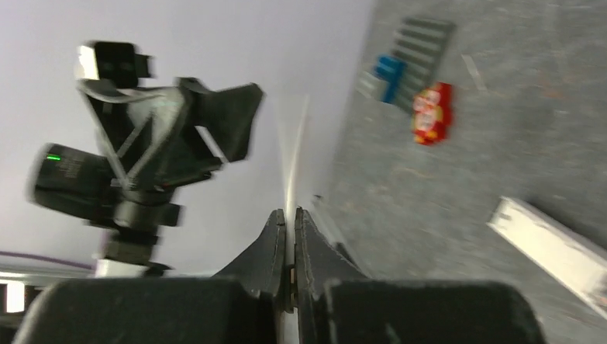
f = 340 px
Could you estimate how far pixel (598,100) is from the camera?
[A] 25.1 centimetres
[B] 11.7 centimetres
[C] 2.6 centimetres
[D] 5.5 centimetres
A
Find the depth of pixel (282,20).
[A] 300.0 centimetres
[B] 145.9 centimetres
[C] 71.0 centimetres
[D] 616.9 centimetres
C
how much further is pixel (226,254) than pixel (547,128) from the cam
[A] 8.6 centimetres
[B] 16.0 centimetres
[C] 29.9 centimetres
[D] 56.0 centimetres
D
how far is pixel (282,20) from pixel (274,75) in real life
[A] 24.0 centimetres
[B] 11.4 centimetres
B
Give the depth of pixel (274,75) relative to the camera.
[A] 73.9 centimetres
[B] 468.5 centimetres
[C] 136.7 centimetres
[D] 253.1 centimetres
A
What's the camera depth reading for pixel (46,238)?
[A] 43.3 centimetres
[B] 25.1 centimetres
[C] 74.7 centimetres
C
